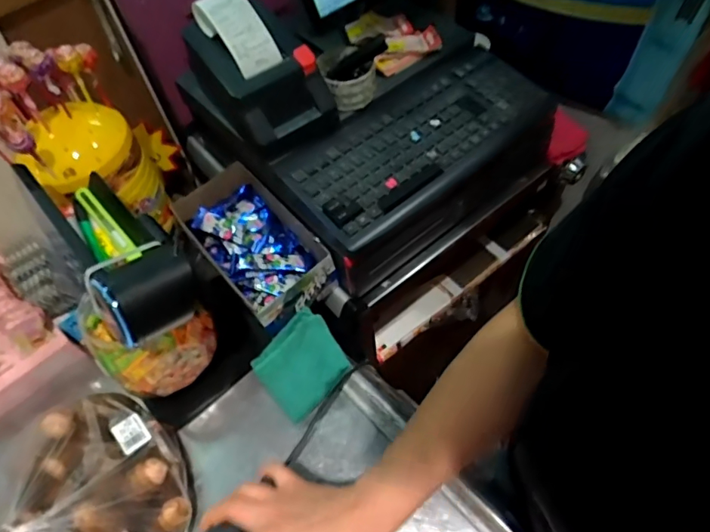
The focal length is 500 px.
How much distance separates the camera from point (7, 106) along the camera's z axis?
49.7 centimetres

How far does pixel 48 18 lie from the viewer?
613 mm

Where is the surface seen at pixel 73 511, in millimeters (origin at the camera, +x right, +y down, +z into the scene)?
(-279, 244, 493)

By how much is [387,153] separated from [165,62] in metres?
0.469

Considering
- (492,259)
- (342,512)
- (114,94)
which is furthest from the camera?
(492,259)

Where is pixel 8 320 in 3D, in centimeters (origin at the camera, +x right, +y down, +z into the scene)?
(-41.7, 6.5, 59.8)

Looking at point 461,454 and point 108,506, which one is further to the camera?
point 108,506

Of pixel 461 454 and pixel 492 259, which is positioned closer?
pixel 461 454

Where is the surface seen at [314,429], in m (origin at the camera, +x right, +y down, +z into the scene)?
(-0.049, 0.200, 0.606)

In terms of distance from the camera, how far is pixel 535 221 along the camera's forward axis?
1004 millimetres

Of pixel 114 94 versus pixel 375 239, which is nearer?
pixel 375 239

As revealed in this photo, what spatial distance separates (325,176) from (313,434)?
1.061ft

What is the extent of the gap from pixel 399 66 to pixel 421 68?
0.110 ft

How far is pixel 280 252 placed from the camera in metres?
0.707

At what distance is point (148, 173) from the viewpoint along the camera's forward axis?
65.4 centimetres

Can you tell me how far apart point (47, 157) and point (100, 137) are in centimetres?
6.5

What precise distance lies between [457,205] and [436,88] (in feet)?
0.558

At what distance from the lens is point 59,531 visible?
0.470 metres

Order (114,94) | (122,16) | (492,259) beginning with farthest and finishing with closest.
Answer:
(492,259), (122,16), (114,94)

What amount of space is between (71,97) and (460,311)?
0.710 m

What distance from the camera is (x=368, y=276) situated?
2.219 ft

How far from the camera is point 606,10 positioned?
0.748m

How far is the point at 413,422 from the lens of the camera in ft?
1.358
